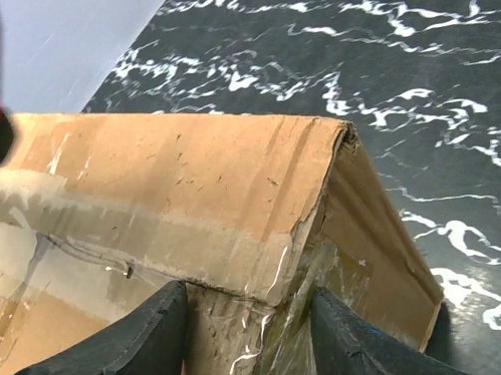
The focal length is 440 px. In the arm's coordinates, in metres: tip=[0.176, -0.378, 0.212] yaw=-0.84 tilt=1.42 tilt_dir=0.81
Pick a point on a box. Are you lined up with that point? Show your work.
Box: pixel (232, 203)
Going straight down, the gripper lands at: (248, 296)
Error right in the image ~ 0.003 m
Error up in the image ~ 0.026 m
Image right, in the arm's axes = (cos(yaw), sin(yaw)) = (cos(-0.84), sin(-0.84)) = (0.667, -0.745)
Image up, in the arm's axes = (-sin(yaw), cos(yaw)) = (0.745, 0.667)
Move = error right * image right + error up * image up = 0.003 * (0.667, -0.745) + 0.026 * (0.745, 0.667) = (0.021, 0.015) m
Goal = tip + move = (0.176, -0.378) + (0.021, 0.015) = (0.197, -0.363) m
Length of the move = sqrt(0.021**2 + 0.015**2) = 0.026 m
Lined up (within 0.02 m)? 0.026 >= 0.02, so no
